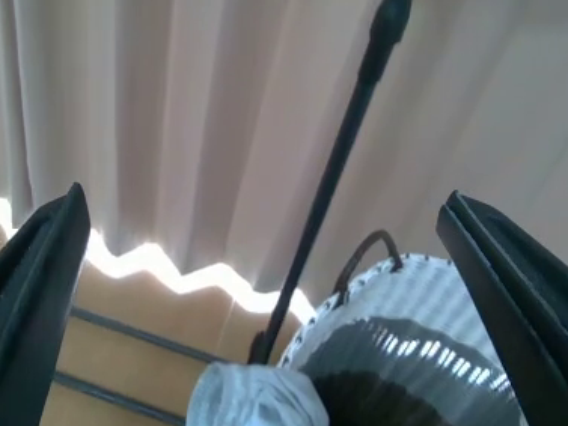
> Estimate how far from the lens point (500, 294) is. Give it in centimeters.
17.1 centimeters
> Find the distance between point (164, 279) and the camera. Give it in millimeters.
1127 millimeters
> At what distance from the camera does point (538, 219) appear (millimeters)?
1026 millimeters
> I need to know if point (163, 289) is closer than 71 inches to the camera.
Yes
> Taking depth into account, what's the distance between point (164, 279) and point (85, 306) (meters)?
0.192 meters
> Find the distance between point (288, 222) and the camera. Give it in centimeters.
108.0 centimeters
